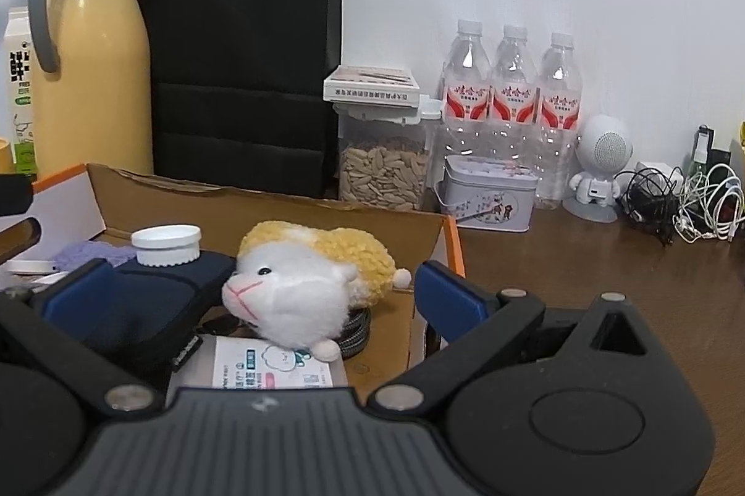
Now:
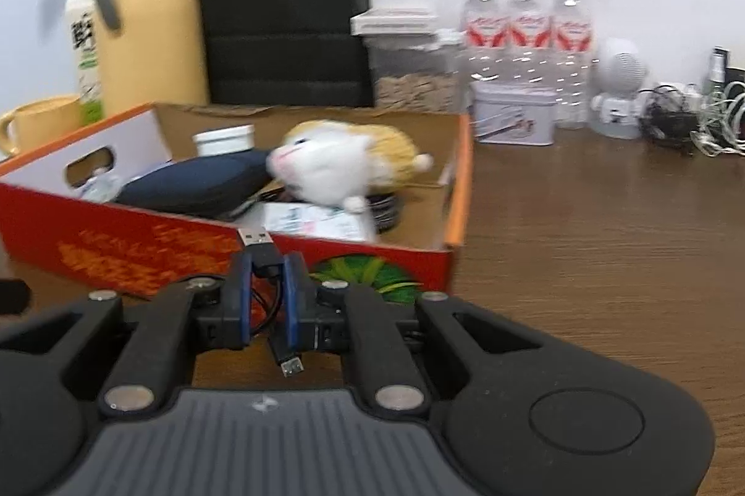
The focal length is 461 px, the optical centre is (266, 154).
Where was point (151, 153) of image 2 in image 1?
[82, 222]
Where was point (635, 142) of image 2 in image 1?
[612, 225]
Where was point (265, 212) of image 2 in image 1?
[215, 354]
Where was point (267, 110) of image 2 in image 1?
[219, 190]
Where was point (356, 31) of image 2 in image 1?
[327, 96]
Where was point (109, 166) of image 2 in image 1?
[33, 239]
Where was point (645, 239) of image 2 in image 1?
hidden
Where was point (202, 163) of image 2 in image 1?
[143, 283]
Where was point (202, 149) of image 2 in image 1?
[144, 256]
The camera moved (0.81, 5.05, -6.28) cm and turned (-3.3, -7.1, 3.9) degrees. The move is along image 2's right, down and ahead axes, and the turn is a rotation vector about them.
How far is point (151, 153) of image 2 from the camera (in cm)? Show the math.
In image 1: (82, 222)
Lens distortion: too large to triangulate
Depth by eye ≈ 48.5 cm
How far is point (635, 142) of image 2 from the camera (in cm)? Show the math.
In image 1: (612, 225)
Lens distortion: too large to triangulate
Depth by eye ≈ 46.5 cm
